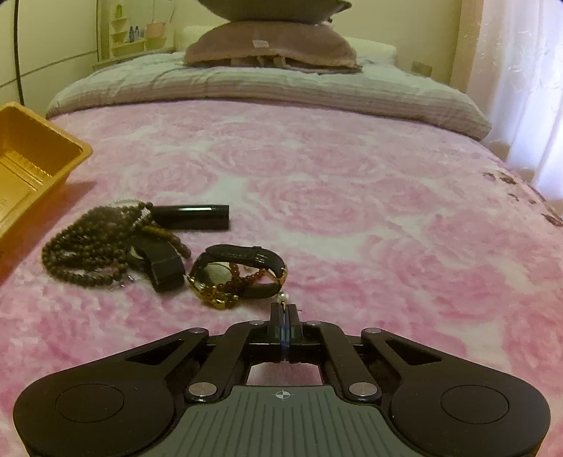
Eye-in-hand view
Operator: Farther one, pixel column 349, row 73 or pixel column 79, row 153?
Robot: Pixel column 349, row 73, I'd say.
Operator: what is distance of pixel column 133, row 97 to the camera
(Unit: inches)
Robot: About 25.2 inches.
Operator: Check whether the distance from the camera to pixel column 290, row 87 is below 13 inches. Answer yes or no.
Robot: No.
Operator: How far is pixel column 116, row 79 from where the picture was taken in inches?
Robot: It's roughly 24.8 inches from the lens.
Operator: Distance from camera to pixel column 216, row 105: does it exceed 10 inches? Answer yes or no.
Robot: Yes.
Operator: Find the depth of pixel column 53, row 307. (Unit: inches)
Robot: It's 5.9 inches away.
